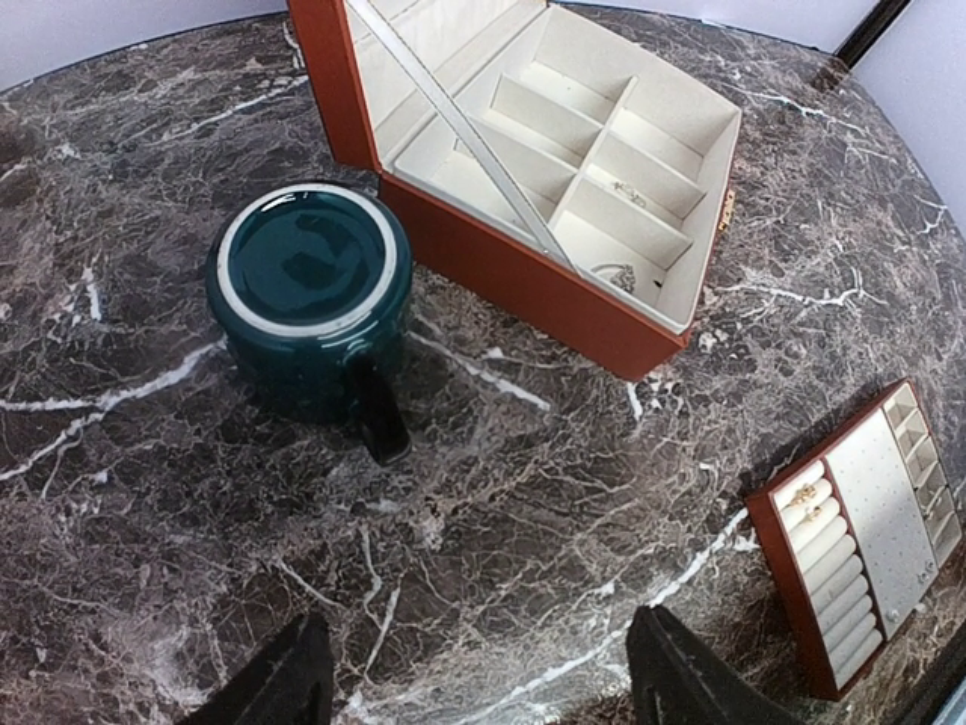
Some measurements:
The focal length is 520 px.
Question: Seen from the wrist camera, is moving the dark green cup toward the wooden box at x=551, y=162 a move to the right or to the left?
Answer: right

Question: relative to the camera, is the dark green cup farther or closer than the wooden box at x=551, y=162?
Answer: closer

